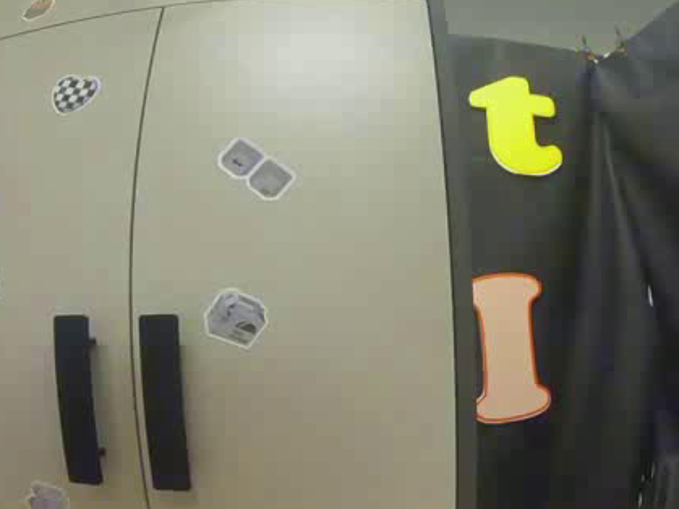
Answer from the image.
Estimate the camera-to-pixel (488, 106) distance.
1.040 m
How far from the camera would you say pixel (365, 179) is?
0.393 m
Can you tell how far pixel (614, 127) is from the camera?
0.946 m
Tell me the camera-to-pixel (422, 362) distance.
0.363 m
